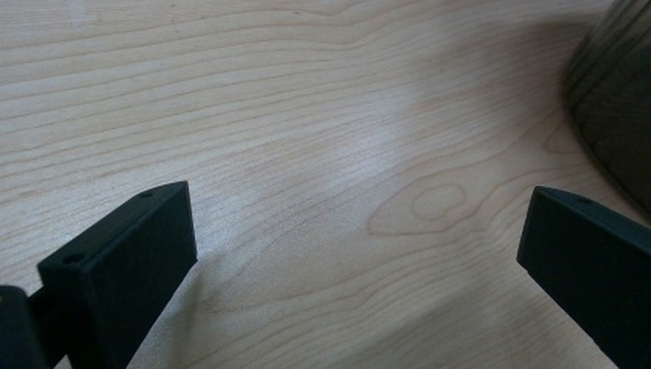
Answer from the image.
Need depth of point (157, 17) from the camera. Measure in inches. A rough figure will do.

6 inches

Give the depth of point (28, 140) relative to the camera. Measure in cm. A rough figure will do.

11 centimetres

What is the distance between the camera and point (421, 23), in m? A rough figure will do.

0.19 metres

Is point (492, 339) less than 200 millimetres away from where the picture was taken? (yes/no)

yes

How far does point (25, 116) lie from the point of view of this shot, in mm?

119 millimetres

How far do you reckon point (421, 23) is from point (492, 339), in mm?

164 millimetres

